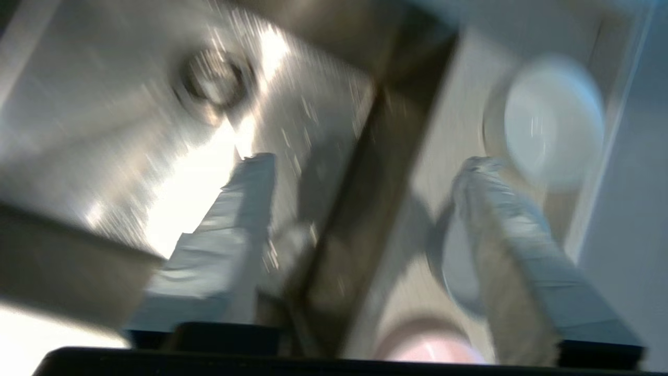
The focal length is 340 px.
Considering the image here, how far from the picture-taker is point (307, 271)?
500mm

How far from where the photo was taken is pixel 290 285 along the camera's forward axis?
494 mm

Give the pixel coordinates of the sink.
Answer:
(131, 131)
